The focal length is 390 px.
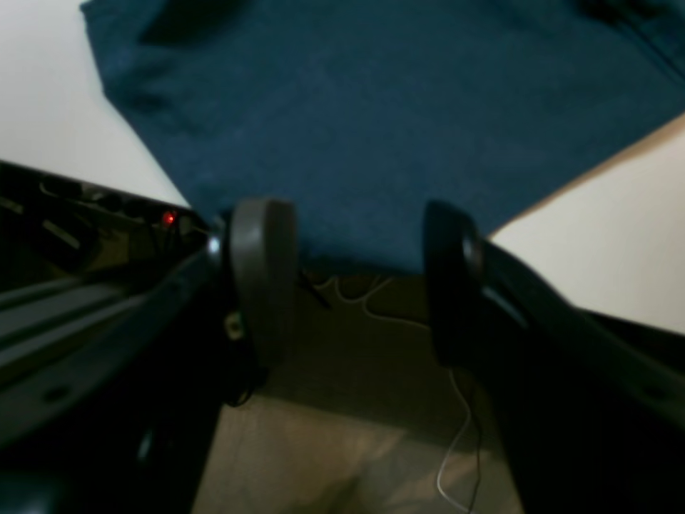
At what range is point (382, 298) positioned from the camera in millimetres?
943

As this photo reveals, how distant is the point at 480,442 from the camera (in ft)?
3.229

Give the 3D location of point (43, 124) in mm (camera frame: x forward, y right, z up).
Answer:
(162, -120, 53)

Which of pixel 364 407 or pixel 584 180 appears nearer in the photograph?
pixel 584 180

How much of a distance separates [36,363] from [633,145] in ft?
0.917

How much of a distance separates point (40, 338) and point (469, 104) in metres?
0.227

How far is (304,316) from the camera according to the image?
0.941m

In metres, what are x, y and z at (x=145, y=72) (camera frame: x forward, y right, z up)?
(0.157, -0.077, 0.073)

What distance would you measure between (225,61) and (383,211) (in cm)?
8.7

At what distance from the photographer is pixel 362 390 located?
0.967 m

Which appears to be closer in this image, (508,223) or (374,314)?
(508,223)

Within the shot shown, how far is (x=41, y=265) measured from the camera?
39.16 inches

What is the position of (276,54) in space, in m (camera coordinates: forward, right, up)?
(0.157, -0.026, 0.080)

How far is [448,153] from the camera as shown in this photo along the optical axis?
0.156 m

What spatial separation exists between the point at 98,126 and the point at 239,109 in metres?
0.058

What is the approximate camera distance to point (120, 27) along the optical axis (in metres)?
0.155

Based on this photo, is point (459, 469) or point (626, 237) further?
point (459, 469)

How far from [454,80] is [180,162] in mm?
114

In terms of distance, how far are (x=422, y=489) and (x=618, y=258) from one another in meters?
1.046

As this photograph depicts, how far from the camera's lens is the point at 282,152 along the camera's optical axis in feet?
0.519

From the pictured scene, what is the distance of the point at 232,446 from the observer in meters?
0.994
